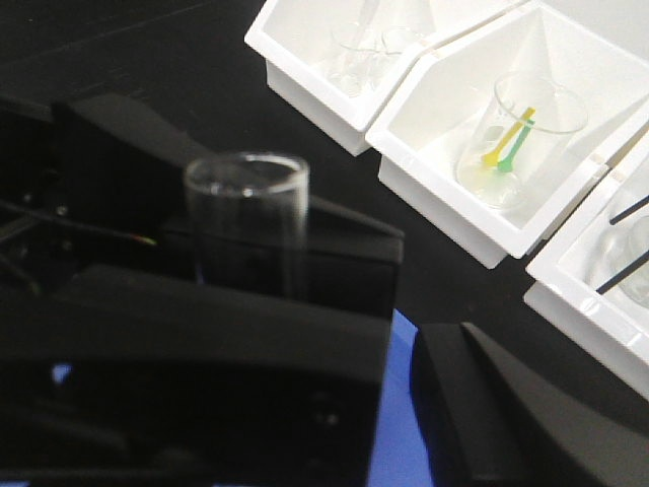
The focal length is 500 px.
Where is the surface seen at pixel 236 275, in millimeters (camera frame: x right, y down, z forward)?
(-16, 8, 91)

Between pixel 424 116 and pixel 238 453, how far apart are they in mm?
403

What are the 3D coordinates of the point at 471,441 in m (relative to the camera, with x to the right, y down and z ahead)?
(0.022, 0.032, 0.079)

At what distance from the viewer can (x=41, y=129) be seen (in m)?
0.11

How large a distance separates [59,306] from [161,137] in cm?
5.0

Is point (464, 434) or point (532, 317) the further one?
point (532, 317)

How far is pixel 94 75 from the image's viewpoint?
0.48 meters

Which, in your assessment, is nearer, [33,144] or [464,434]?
[464,434]

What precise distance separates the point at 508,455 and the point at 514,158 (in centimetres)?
39.4

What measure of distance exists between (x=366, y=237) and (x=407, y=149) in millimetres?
307

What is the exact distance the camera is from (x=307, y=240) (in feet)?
0.31

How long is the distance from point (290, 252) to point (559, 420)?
0.05 meters

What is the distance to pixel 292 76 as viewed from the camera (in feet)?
1.45

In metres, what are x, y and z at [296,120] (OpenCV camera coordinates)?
(-0.028, -0.110, 0.492)

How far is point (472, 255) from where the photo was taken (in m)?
0.42

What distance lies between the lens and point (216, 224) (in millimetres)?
87

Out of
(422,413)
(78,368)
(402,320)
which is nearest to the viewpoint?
(78,368)

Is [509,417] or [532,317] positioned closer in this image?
[509,417]

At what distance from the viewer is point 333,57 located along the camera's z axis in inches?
20.24

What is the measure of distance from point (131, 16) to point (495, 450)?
59.2 cm

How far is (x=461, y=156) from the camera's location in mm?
473

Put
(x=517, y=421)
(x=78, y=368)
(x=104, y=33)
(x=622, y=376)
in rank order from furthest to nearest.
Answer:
(x=104, y=33), (x=622, y=376), (x=517, y=421), (x=78, y=368)

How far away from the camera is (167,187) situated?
0.313ft
